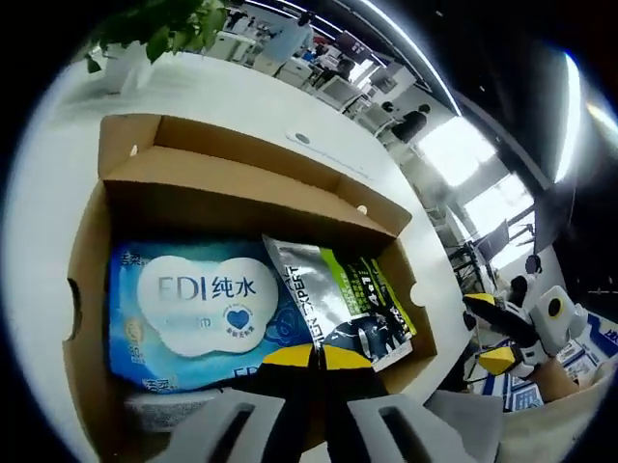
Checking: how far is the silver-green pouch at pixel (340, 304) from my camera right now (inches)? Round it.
~6 inches
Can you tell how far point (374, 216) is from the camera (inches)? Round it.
~11 inches
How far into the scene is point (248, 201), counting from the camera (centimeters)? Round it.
~13 centimeters
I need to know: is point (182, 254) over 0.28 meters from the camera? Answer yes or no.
no
